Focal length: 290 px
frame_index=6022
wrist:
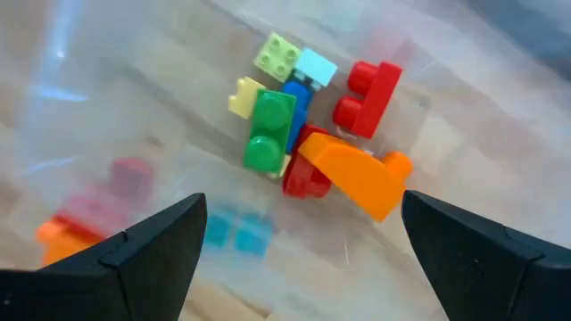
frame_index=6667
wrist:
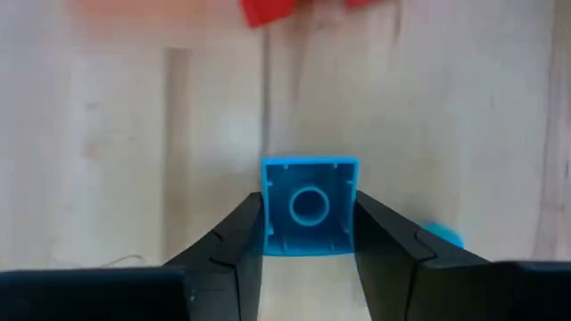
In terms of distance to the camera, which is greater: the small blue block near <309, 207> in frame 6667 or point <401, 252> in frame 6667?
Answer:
the small blue block near <309, 207> in frame 6667
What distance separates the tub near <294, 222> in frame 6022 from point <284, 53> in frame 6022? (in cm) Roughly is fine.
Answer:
The distance is about 16 cm.
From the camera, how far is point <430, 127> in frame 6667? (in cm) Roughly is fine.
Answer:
12 cm or so.
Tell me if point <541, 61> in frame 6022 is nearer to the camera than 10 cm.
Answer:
nope
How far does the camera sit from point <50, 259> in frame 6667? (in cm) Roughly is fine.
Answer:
It's roughly 14 cm from the lens.
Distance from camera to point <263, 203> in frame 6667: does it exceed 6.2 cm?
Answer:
yep
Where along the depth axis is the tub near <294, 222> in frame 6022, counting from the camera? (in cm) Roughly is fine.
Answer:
The tub near <294, 222> in frame 6022 sits about 29 cm away.
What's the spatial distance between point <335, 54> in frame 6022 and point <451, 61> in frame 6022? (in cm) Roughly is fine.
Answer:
That's roughly 11 cm.
